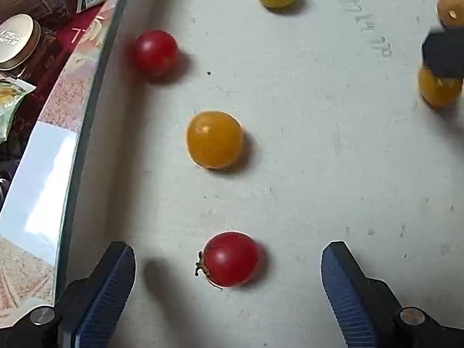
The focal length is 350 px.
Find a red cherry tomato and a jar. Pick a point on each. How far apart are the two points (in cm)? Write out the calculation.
Red cherry tomato: at (228, 258), depth ~ 11.5 cm
Jar: at (23, 51), depth ~ 33.3 cm
Offset in the image plane ~ 28.2 cm
Depth offset = 33.3 - 11.5 = 21.8 cm
Total distance = sqrt(offset in the image plane**2 + depth offset**2) = sqrt(28.2**2 + 21.8**2) = 35.6 cm
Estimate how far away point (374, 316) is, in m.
0.074
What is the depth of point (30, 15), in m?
0.374
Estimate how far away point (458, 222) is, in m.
0.128
